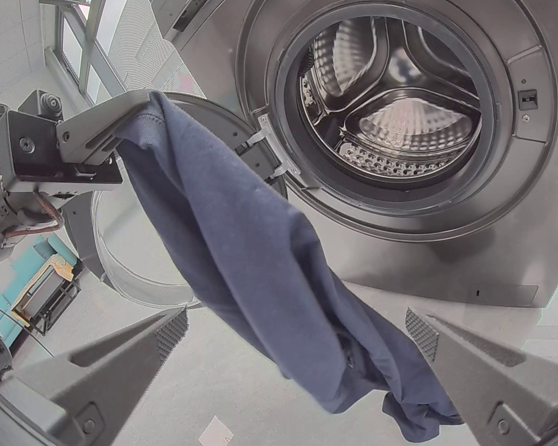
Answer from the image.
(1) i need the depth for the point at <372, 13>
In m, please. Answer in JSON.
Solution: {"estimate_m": 0.175}
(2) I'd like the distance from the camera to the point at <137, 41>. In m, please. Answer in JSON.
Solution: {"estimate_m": 1.394}
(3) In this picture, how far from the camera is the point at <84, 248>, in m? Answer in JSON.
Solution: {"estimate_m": 0.399}
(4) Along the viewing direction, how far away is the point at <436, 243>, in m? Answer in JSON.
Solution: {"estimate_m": 0.368}
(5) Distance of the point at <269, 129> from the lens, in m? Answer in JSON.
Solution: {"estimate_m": 0.400}
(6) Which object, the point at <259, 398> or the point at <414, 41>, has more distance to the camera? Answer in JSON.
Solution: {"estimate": "point at <259, 398>"}
